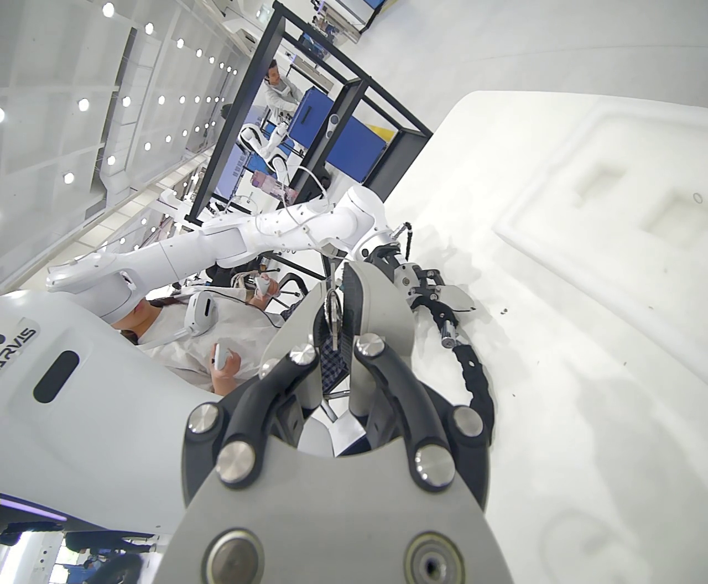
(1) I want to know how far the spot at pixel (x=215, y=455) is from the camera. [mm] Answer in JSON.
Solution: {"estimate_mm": 63}
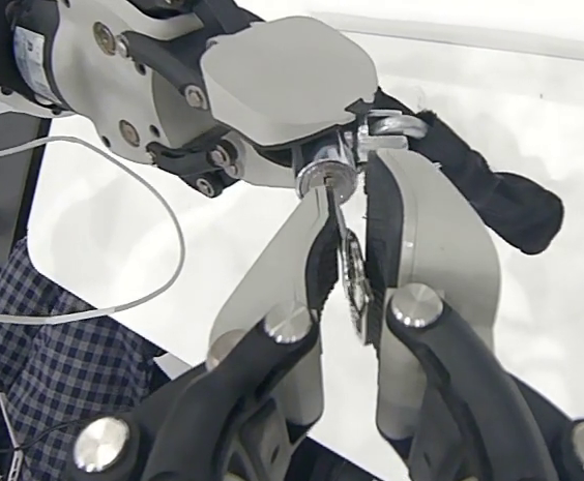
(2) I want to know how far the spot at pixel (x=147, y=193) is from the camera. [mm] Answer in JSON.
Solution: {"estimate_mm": 583}
